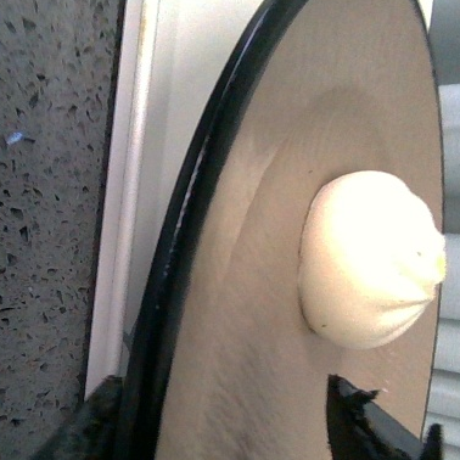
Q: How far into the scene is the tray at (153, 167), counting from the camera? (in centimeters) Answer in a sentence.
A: The tray at (153, 167) is at a depth of 12.1 centimeters.
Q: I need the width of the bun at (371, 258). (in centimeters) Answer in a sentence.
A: The real-world width of the bun at (371, 258) is close to 4.2 centimeters.
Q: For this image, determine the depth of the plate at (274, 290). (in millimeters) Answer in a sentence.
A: In this image, the depth of the plate at (274, 290) is roughly 137 millimeters.
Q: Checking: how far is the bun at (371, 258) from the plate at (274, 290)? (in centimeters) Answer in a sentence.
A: Measured point to point, the bun at (371, 258) and the plate at (274, 290) are 2.9 centimeters apart.
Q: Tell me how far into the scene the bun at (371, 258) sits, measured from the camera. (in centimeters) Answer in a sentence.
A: Seen from the camera, the bun at (371, 258) lies at a depth of 13.7 centimeters.
